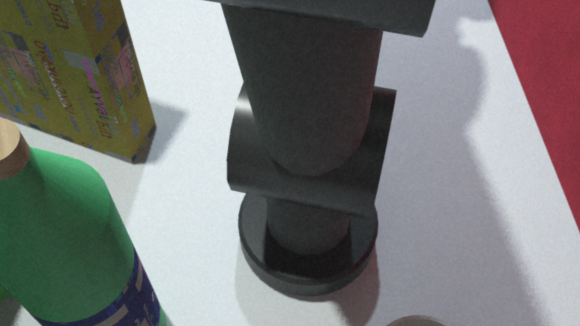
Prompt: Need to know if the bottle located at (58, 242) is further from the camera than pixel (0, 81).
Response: no

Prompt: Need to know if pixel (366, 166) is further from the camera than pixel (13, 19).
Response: no

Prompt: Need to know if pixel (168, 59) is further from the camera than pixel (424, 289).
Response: yes

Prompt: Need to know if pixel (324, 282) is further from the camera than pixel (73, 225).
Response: yes

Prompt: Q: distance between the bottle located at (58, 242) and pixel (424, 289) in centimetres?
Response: 37.3 cm

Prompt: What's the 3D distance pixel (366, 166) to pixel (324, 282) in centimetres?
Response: 17.1 cm

